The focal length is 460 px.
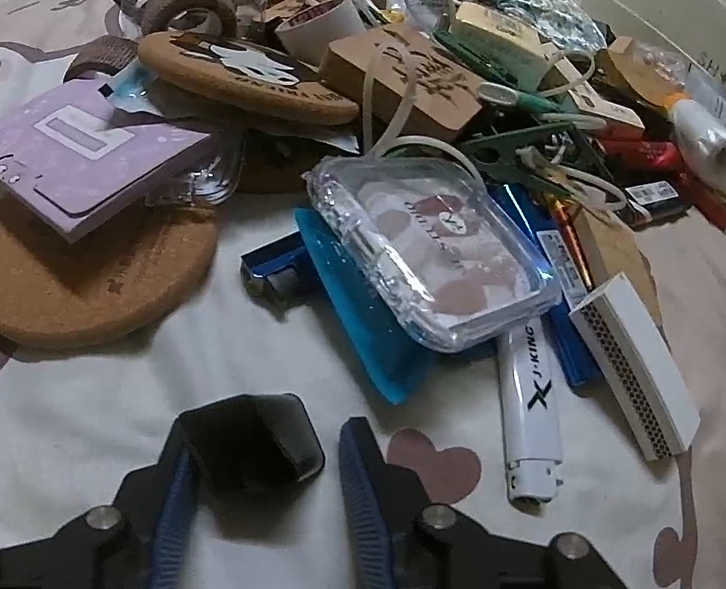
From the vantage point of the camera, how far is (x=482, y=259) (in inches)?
5.79

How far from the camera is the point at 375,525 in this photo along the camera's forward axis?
0.084 metres

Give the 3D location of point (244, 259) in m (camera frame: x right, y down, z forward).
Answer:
(-0.038, -0.011, 0.143)

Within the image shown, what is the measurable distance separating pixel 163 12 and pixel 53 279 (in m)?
0.141

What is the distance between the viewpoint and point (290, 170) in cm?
17.4

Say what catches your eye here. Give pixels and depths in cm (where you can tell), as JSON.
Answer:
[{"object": "purple card pack", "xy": [87, 150], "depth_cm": 13.0}, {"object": "small black box", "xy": [253, 450], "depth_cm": 10.1}, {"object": "clear case", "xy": [435, 246]}]

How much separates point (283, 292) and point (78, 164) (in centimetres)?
8.1

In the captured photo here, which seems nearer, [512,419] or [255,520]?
[255,520]

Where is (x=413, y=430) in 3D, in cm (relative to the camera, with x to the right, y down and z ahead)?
(1.6, 3.9, 12.7)

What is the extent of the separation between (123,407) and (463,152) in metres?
0.155

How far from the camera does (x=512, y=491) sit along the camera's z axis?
0.394 ft

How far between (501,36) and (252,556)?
248mm

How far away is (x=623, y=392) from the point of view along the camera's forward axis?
13.9 cm

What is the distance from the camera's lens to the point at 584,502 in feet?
0.412

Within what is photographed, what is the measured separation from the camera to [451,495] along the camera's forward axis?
11.8cm

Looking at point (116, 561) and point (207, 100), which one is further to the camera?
point (207, 100)

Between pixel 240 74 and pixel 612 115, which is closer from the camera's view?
pixel 240 74

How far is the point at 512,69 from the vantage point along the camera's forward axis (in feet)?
0.699
